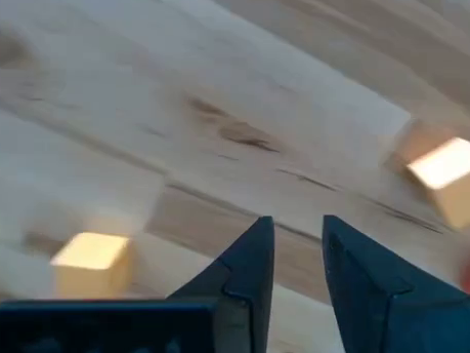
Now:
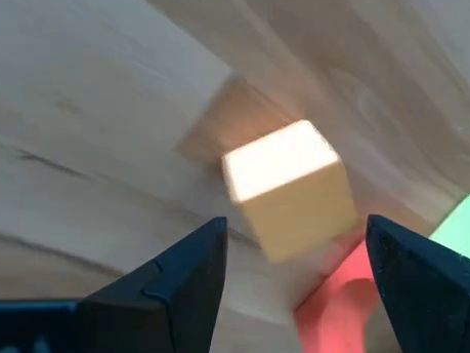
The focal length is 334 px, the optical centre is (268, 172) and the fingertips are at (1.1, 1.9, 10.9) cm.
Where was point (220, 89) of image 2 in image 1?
[406, 128]
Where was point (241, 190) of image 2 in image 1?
[430, 182]
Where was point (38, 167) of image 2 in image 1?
[307, 184]
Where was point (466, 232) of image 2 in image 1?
out of view
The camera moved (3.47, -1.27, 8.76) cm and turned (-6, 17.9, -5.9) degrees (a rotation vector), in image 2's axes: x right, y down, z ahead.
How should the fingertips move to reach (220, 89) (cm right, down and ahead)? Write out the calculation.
Same point in image 1: (406, 128)
Lens distortion: small
Without the rotation = (406, 128) rotated by (6, -17.9, 5.9) degrees = (301, 105)
Disparity in x = 301 - 220 = 81 px
Pixels from centre = 301 - 268 = 33 px
Depth = (focal length * move right - pixels from centre * move ahead) / disparity = (334 * 3.47 - 33 * 8.76) / 81 = (1158.98 - 289.08) / 81 = 869.9 / 81 = 10.7 cm
Right of the camera = (x - centre x) * depth / focal length = (220 - 268) * 10.7 / 334 = -1.5 cm
Down from the camera = (y - centre y) * depth / focal length = (89 - 172) * 10.7 / 334 = -2.7 cm
Offset = (right, down, depth) - fingertips = (-1.5, -2.7, 10.7) - (1.1, 1.9, 10.9) = (-2.6, -4.6, -0.2) cm
Between the fingers? no
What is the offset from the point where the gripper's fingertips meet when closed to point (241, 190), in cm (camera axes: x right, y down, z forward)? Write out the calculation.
Same point in image 1: (430, 182)
Lens distortion: small
Without the rotation = (430, 182) rotated by (6, -17.9, 5.9) degrees = (315, 157)
Disparity in x = 315 - 241 = 74 px
Pixels from centre = 315 - 268 = 47 px
Depth = (focal length * move right - pixels from centre * move ahead) / disparity = (334 * 3.47 - 47 * 8.76) / 74 = (1158.98 - 411.72) / 74 = 747.26 / 74 = 10.1 cm
Right of the camera = (x - centre x) * depth / focal length = (241 - 268) * 10.1 / 334 = -0.8 cm
Down from the camera = (y - centre y) * depth / focal length = (190 - 172) * 10.1 / 334 = 0.5 cm
Offset = (right, down, depth) - fingertips = (-0.8, 0.5, 10.1) - (1.1, 1.9, 10.9) = (-1.9, -1.4, -0.8) cm
Between the fingers? maybe
